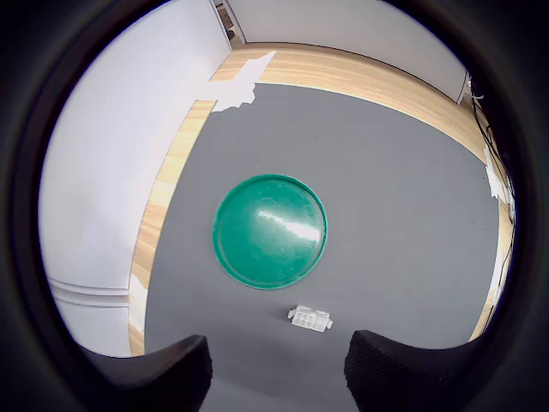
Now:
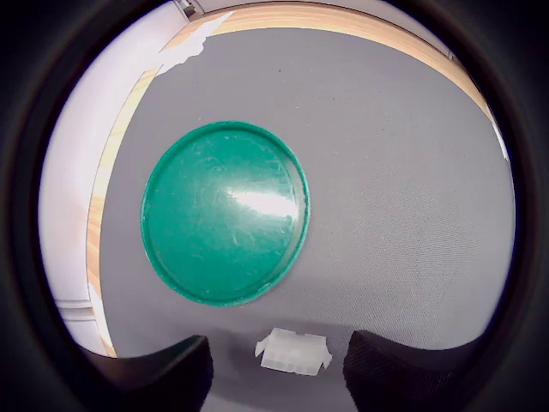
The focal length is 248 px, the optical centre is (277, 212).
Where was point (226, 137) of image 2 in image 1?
[280, 186]
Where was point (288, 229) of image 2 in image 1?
[314, 246]
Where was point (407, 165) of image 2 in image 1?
[389, 212]
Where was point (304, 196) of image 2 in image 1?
[324, 228]
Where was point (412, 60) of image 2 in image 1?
[414, 123]
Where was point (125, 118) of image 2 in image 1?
[184, 143]
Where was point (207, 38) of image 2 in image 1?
[255, 84]
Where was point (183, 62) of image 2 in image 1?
[237, 106]
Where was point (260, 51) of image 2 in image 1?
[301, 114]
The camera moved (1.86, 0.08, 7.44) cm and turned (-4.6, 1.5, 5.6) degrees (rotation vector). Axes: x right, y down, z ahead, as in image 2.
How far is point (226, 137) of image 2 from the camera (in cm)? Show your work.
Same point in image 1: (280, 186)
Lens distortion: too large to triangulate
Estimated depth ≈ 11.0 cm
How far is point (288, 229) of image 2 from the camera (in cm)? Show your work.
Same point in image 1: (314, 246)
Lens distortion: small
With the camera's turn undone = (314, 246) rotated by (4.6, -1.5, -5.6) degrees = (309, 222)
Disparity in x = 309 - 288 = 21 px
Pixels from centre = 309 - 277 = 32 px
Depth = (focal length * move right - pixels from centre * move ahead) / disparity = (248 * 1.86 - 32 * 7.44) / 21 = (461.28 - 238.08) / 21 = 223.2 / 21 = 10.6 cm
